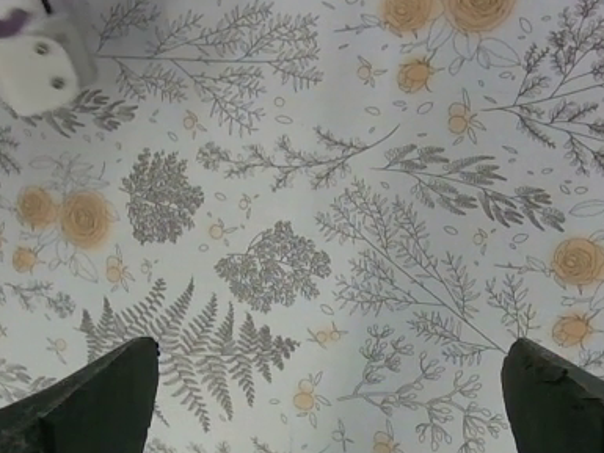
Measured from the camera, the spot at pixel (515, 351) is 0.140 metres away.
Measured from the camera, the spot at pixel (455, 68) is 0.360 metres away.
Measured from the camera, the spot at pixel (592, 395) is 0.098 metres away.
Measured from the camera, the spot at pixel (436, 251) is 0.361 metres away.
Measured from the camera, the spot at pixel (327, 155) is 0.381 metres away.
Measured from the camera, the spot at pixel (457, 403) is 0.356 metres away.
